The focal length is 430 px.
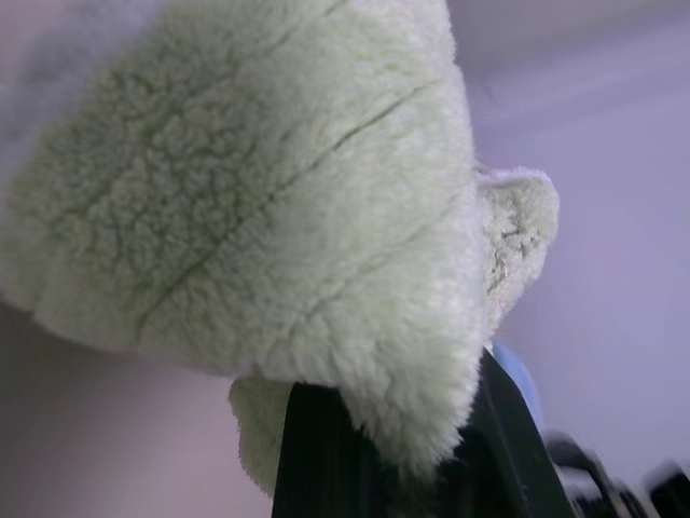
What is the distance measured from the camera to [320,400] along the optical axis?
6.1 centimetres

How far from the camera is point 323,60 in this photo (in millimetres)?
56

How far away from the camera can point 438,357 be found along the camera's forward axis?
0.055 metres

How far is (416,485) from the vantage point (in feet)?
0.189

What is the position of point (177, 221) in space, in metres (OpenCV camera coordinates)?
(-0.022, -0.005, 0.056)

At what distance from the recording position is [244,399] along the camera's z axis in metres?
0.095

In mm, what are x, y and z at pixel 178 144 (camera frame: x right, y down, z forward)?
(-22, -16, 57)

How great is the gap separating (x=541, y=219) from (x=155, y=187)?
3.53 inches

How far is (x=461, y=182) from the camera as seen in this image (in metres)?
0.060

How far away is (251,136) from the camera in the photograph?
0.056 metres

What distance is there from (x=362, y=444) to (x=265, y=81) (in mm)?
51

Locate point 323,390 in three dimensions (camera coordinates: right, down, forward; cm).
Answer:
(-0.3, 1.9, 6.1)

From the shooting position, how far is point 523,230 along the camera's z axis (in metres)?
0.106

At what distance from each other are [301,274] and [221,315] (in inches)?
0.47

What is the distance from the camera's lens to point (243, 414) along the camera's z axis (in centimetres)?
9.7

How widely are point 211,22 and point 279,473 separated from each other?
6.1 cm
